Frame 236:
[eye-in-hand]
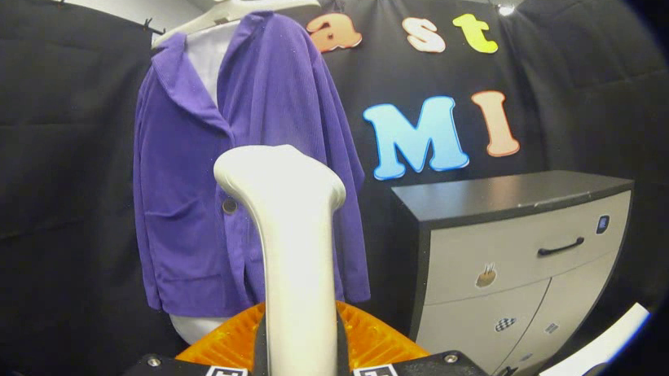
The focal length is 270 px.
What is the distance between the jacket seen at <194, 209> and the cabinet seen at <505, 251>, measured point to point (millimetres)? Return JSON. {"answer_mm": 485}
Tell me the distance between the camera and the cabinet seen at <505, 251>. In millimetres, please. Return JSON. {"answer_mm": 334}
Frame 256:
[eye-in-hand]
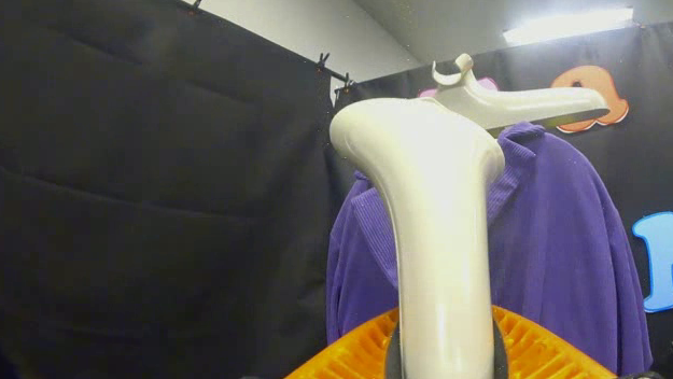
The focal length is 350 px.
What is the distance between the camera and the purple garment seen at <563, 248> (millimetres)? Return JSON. {"answer_mm": 295}
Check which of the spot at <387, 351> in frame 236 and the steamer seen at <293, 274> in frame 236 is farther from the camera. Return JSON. {"answer": "steamer seen at <293, 274> in frame 236"}
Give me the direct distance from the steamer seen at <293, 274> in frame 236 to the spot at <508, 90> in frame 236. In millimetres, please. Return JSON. {"answer_mm": 1179}
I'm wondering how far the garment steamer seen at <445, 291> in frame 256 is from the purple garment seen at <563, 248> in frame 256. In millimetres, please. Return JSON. {"answer_mm": 267}
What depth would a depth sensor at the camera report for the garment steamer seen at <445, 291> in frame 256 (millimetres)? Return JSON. {"answer_mm": 108}
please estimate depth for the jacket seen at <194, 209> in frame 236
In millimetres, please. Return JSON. {"answer_mm": 374}
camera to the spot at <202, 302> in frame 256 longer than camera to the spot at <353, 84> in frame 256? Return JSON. {"answer": false}
